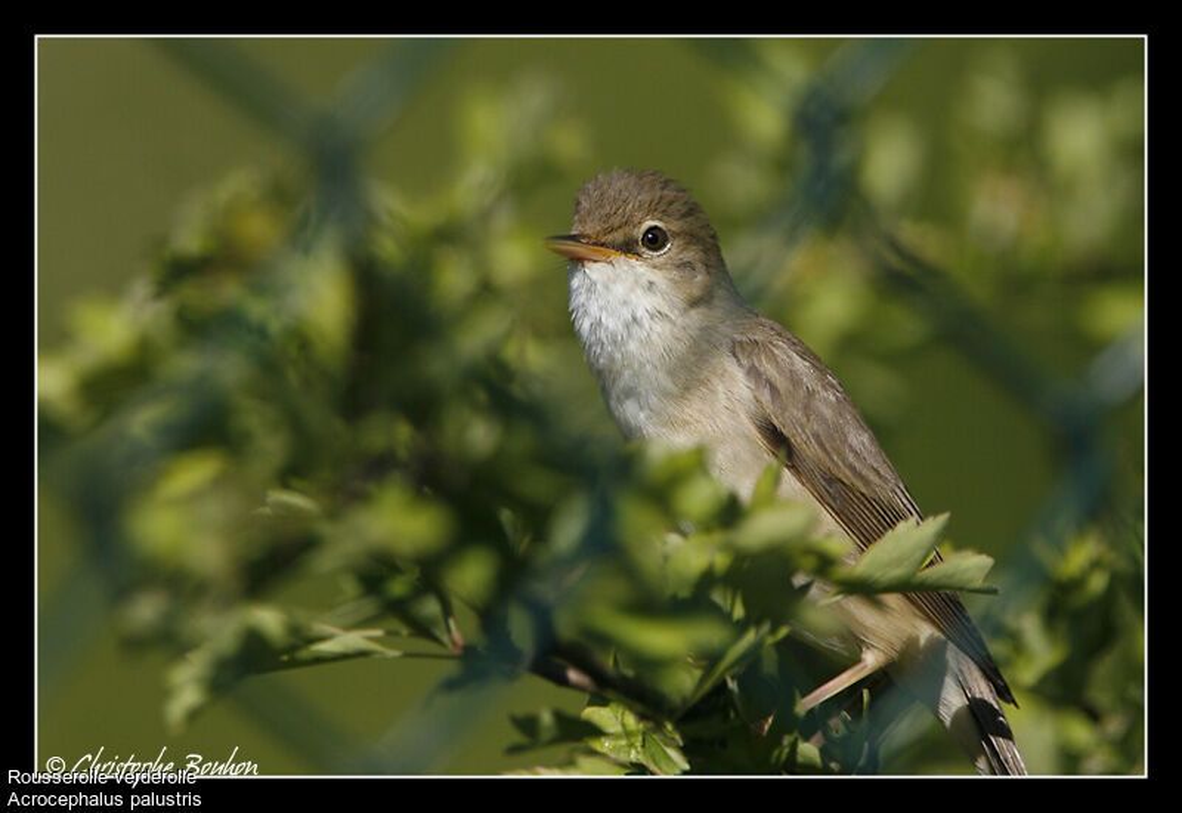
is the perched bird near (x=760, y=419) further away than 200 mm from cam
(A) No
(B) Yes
(B) Yes
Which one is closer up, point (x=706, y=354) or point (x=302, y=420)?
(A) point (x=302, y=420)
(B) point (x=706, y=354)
(A) point (x=302, y=420)
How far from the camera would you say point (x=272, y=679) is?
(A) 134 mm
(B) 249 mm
(B) 249 mm
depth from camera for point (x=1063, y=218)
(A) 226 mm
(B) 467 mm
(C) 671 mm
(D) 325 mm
(D) 325 mm
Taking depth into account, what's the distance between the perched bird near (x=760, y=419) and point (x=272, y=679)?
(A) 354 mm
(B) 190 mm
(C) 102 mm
(C) 102 mm
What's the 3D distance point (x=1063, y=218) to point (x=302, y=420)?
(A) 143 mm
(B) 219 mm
(A) 143 mm
